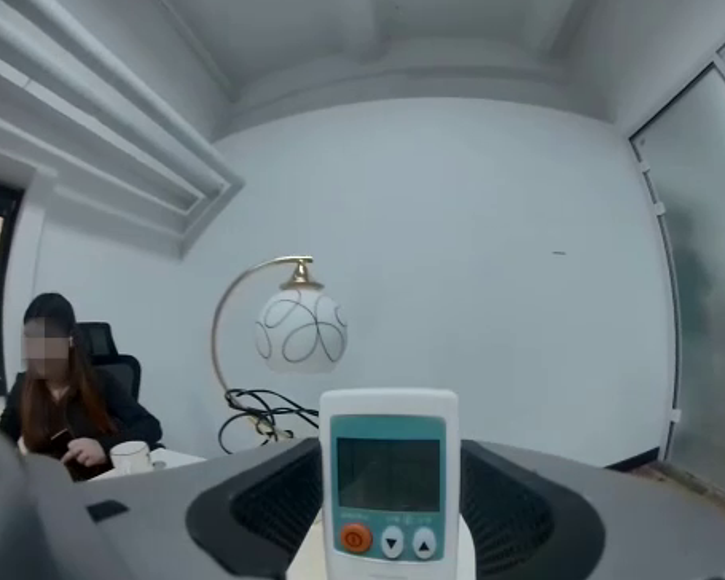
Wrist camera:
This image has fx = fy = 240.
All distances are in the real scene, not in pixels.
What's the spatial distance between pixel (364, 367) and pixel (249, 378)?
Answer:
It comes to 0.675 meters.
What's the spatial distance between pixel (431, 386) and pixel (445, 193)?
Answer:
It comes to 1.002 meters.
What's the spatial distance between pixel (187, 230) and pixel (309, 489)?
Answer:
It comes to 1.966 meters.
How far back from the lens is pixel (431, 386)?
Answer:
1.063 meters, roughly.
